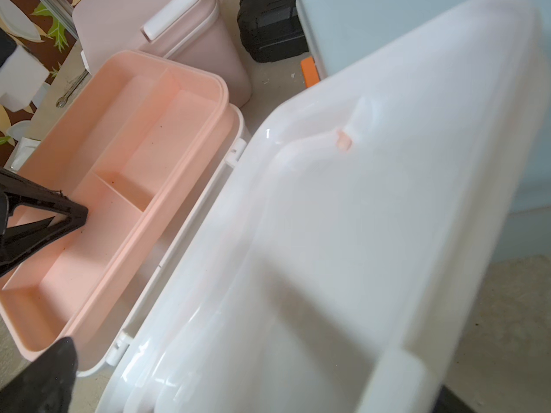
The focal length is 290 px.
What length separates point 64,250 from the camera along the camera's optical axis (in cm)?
22.0

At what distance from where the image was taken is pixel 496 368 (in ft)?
0.799

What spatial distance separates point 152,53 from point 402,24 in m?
0.226

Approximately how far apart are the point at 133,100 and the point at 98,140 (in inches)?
1.96

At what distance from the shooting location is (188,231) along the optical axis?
0.185m

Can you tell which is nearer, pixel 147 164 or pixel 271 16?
pixel 147 164

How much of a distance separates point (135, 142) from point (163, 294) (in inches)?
5.32

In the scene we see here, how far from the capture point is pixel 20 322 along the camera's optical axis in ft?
0.581

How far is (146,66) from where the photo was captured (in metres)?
0.251

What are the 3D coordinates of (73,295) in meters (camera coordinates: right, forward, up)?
(-0.153, 0.202, -0.064)

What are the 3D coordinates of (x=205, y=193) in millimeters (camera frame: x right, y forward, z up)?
(-48, 192, 8)

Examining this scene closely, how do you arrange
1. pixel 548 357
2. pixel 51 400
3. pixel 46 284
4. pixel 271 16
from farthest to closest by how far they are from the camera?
pixel 271 16, pixel 548 357, pixel 46 284, pixel 51 400

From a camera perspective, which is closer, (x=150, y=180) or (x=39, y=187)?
(x=39, y=187)

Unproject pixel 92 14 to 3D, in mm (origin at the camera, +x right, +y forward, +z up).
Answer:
(-234, 325, 231)

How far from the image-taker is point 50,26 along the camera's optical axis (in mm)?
656

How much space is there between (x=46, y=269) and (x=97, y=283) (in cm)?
9.2

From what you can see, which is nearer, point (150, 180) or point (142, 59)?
point (150, 180)

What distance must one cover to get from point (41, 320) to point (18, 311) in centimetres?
1.8

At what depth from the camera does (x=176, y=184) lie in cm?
18.4

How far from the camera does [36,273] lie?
0.210 meters

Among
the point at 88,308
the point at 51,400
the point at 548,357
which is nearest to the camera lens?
the point at 51,400

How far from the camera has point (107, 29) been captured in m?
0.296

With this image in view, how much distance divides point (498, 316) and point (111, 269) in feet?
0.904
